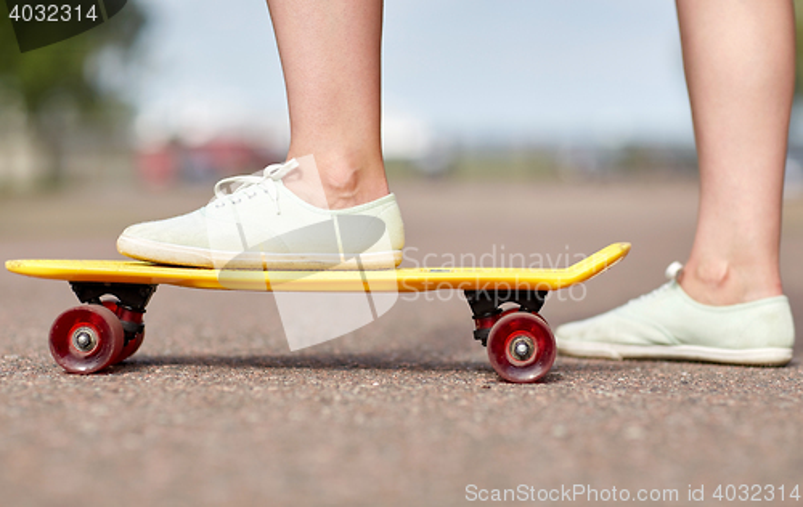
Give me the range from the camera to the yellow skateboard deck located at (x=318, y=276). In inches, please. about 42 inches
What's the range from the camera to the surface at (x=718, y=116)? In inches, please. about 47 inches
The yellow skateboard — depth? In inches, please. about 42 inches
